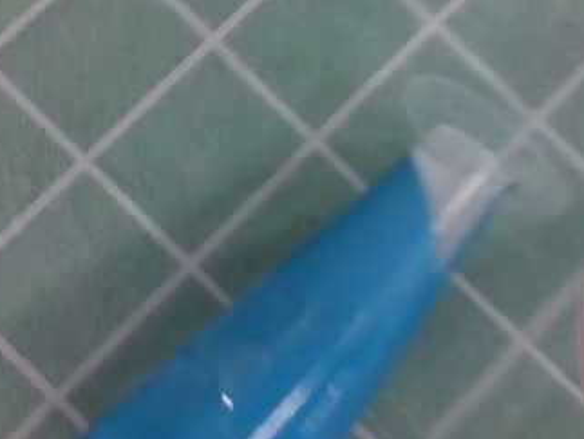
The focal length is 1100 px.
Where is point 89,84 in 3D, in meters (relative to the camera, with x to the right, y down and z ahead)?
(-0.061, -0.041, 0.331)

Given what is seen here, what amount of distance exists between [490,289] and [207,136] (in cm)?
9.6

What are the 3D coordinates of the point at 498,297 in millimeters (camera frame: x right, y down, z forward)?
(61, 23, 325)

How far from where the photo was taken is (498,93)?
0.34 metres

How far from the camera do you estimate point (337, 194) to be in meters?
0.33

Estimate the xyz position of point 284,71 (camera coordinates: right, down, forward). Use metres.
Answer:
(-0.002, -0.046, 0.337)

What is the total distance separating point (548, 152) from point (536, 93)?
20 mm

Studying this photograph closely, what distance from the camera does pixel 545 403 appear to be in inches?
12.62

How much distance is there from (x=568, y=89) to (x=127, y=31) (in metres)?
0.14

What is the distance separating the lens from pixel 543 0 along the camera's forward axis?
34.7cm

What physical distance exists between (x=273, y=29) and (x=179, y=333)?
9.8cm

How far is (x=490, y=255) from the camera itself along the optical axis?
0.33 m

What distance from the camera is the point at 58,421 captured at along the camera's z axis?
314 millimetres

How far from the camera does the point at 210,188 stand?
12.97 inches

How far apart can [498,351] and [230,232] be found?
0.282 ft

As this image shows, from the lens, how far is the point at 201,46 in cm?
33.6

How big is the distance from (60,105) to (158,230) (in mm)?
48

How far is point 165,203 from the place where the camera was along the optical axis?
32.7 centimetres
